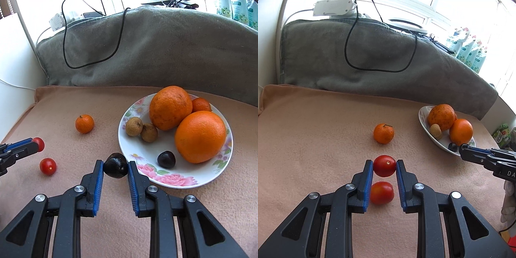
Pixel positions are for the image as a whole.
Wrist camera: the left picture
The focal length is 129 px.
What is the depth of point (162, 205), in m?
0.062
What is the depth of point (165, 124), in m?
0.167
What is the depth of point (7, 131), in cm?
33.1
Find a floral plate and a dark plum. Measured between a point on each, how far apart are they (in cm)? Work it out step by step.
Floral plate: pixel (165, 179), depth ≈ 12.9 cm
Dark plum: pixel (115, 168), depth ≈ 11.0 cm
Offset in the image plane ≈ 6.0 cm
Depth offset = 12.9 − 11.0 = 1.9 cm
Total distance = √(offset in the image plane² + depth offset²) = √(6.0² + 1.9²) = 6.3 cm
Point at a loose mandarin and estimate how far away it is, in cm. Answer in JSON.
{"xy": [84, 123], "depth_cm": 23.3}
